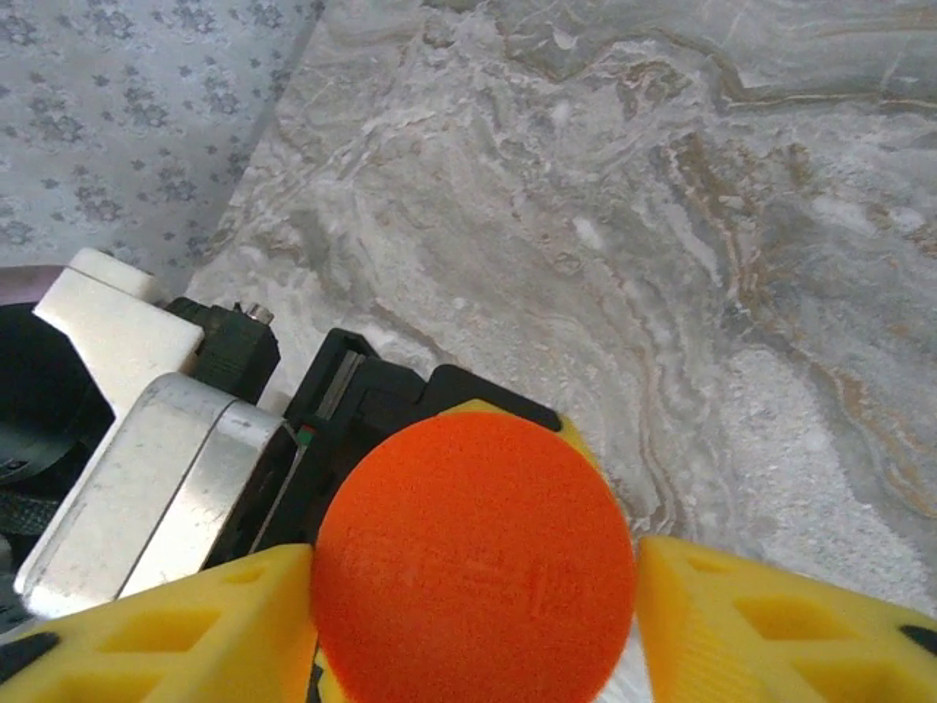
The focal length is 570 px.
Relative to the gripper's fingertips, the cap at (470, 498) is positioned 1 mm left, 15 mm up and 1 mm back.
